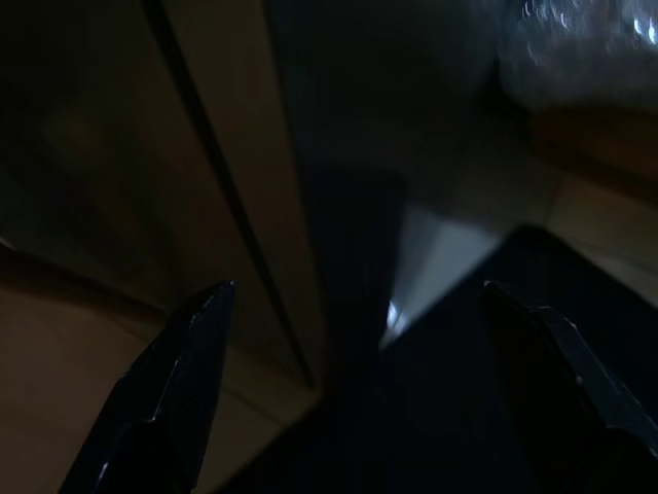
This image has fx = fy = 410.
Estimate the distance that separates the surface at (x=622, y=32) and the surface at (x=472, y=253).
Estimated: 0.415 m.
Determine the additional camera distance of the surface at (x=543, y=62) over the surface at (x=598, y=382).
0.545 m behind.
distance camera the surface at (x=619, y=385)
It's roughly 0.067 m from the lens.
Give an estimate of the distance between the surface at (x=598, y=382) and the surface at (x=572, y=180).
Somewhere around 0.958 m.
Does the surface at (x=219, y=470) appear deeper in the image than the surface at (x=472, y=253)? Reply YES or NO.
NO
